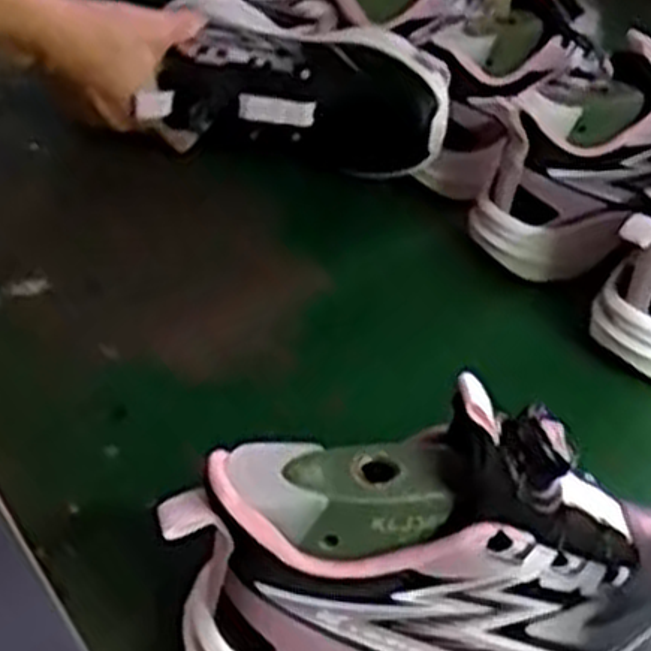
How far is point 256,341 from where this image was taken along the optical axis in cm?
65.8

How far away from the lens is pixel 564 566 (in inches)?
17.74

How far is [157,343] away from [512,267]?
0.744 feet

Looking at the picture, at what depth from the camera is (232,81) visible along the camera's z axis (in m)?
0.74

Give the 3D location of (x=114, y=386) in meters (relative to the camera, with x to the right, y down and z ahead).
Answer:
(-0.108, 0.031, 0.606)

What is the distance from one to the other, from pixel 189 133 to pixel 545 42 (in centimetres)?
24.0

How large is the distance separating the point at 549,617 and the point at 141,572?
0.607 feet

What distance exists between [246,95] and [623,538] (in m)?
0.38

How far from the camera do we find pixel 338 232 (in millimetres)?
733

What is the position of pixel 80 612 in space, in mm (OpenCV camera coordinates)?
(-102, 119, 497)

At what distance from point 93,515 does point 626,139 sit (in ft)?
1.25

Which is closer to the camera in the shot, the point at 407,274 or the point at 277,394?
the point at 277,394

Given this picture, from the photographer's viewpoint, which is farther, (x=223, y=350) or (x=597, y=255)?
(x=597, y=255)

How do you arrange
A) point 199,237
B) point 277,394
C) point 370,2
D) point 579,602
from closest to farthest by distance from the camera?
point 579,602 < point 277,394 < point 199,237 < point 370,2

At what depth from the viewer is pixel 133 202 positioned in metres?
0.73

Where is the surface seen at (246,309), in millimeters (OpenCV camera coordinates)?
(-45, -10, 676)

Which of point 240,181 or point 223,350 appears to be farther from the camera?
point 240,181

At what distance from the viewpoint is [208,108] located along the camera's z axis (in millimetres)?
744

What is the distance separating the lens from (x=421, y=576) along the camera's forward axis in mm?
434

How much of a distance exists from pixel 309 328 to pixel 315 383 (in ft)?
0.14

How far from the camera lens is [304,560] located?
16.85 inches

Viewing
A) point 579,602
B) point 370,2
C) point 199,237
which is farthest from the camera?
point 370,2

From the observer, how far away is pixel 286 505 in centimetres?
42.3
